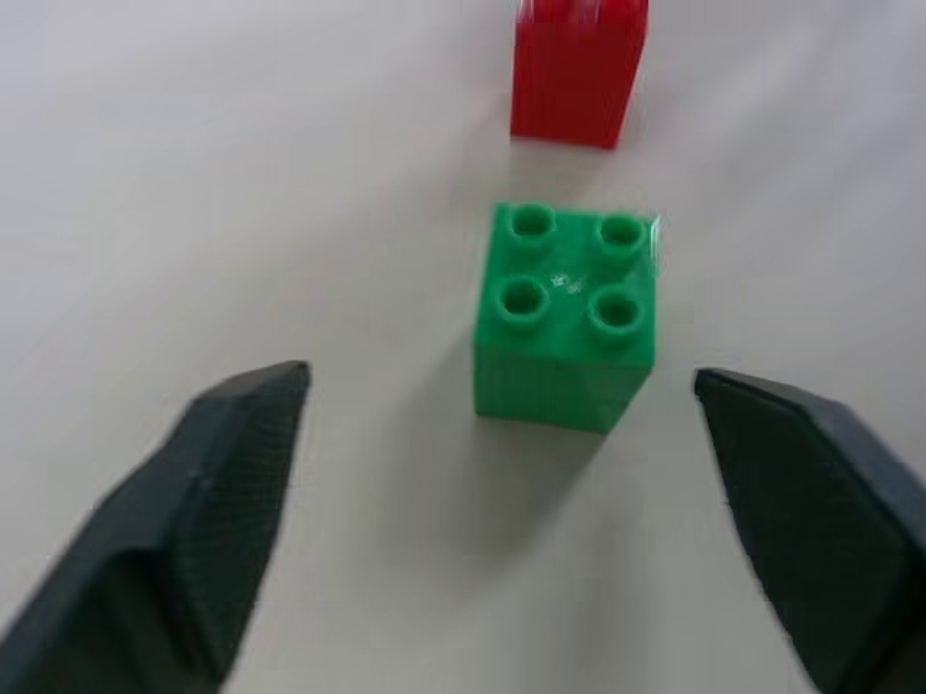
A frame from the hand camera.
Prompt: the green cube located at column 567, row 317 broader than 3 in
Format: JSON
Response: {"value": false}

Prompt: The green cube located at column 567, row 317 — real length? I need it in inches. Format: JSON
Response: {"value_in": 1.8}

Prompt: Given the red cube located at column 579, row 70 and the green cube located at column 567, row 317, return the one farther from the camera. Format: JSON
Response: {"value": "red cube"}

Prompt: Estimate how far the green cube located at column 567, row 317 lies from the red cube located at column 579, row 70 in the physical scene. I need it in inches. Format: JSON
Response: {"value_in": 3.4}

